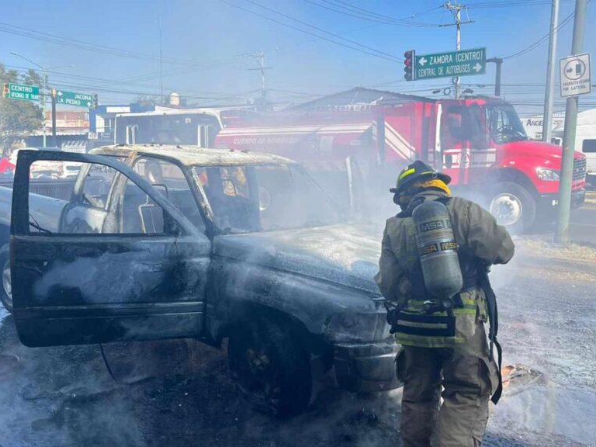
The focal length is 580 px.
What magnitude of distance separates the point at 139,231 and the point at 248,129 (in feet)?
34.6

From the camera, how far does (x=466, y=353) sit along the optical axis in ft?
9.02

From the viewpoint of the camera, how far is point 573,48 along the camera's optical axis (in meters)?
9.78

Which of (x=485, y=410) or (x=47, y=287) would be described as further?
(x=47, y=287)

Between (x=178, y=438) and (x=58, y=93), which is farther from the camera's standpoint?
(x=58, y=93)

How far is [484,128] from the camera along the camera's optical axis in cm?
1206

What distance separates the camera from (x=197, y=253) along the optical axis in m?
3.85

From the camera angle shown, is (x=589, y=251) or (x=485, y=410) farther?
(x=589, y=251)

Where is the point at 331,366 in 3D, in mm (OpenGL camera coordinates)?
(212, -899, -3655)

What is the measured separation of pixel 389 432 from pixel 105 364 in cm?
229

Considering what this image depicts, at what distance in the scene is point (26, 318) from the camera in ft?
12.2

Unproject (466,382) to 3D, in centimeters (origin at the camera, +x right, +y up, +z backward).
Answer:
(79, -75, -275)

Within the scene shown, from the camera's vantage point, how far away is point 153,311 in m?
3.80

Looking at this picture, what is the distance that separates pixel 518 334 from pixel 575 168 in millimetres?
7785

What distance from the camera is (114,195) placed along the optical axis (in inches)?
182

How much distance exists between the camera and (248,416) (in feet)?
12.1

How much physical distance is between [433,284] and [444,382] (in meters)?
0.54

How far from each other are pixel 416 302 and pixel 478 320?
0.31 metres

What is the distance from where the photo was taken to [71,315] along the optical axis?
148 inches

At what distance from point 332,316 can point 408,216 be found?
0.73 metres

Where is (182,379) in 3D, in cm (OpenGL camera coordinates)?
(-84, -114, -427)

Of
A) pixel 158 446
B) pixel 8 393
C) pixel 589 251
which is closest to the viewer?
pixel 158 446

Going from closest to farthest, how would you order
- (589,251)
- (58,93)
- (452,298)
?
(452,298), (589,251), (58,93)
